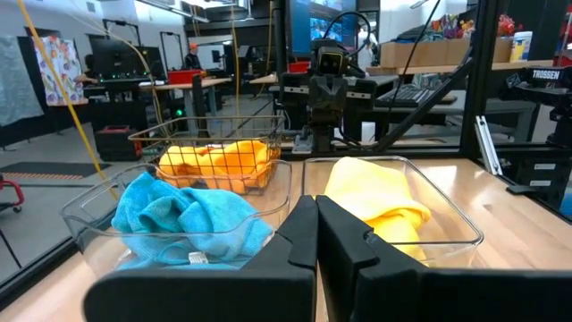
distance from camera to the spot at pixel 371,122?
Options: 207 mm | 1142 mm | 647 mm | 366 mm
1142 mm
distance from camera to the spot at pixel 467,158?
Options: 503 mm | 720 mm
720 mm
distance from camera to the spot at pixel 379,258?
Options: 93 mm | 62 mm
62 mm
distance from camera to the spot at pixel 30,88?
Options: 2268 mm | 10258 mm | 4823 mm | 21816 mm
4823 mm
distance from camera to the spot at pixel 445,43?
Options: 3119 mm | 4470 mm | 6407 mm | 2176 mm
2176 mm
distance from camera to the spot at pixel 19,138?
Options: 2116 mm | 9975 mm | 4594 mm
4594 mm
